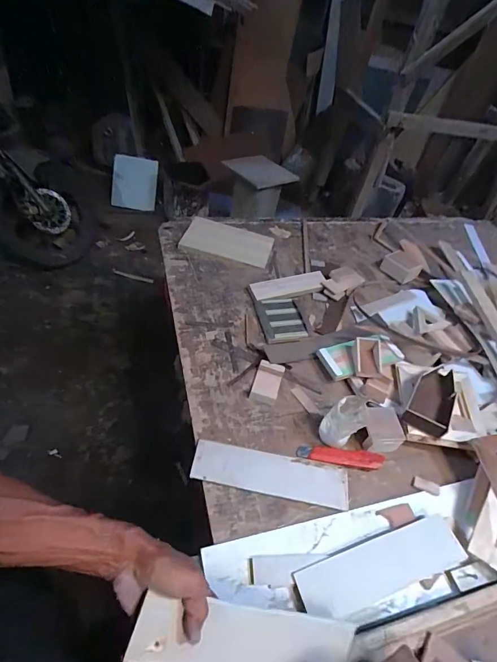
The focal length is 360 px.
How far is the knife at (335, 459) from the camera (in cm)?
64.0
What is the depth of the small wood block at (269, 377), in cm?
72.4
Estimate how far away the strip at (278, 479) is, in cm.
60.6
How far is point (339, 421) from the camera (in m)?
0.613
